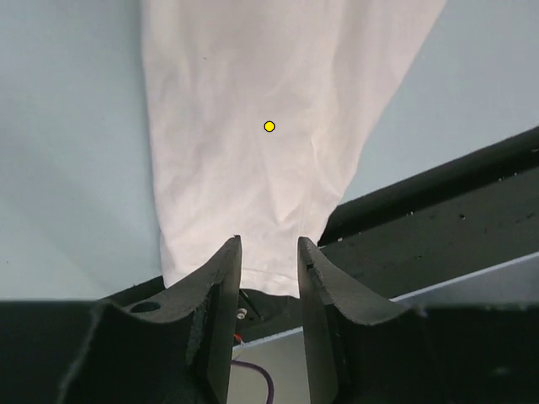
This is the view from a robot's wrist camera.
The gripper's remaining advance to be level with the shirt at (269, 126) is 137 mm.
